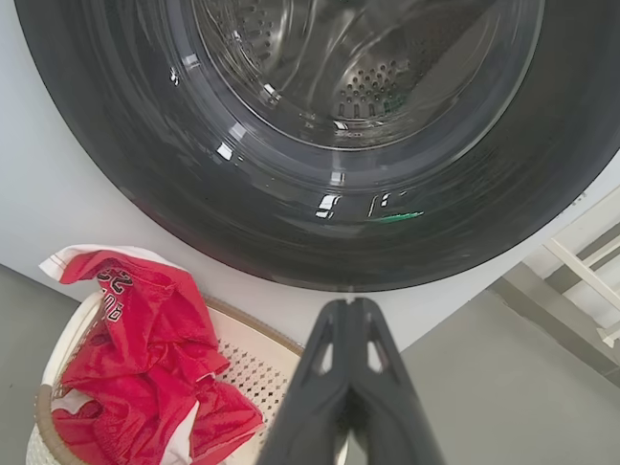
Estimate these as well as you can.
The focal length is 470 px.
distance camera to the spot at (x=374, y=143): 449 mm
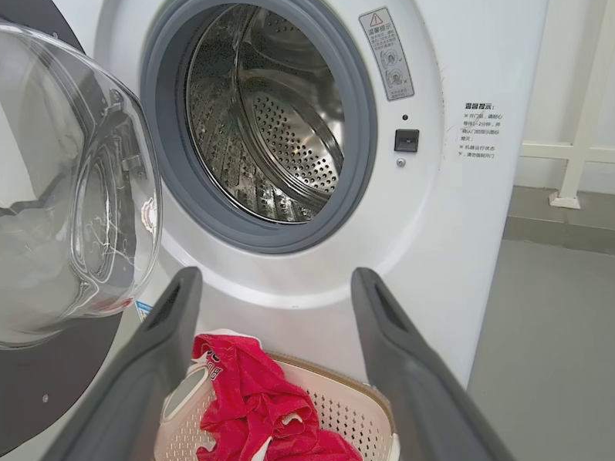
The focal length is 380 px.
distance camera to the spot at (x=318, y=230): 466 mm
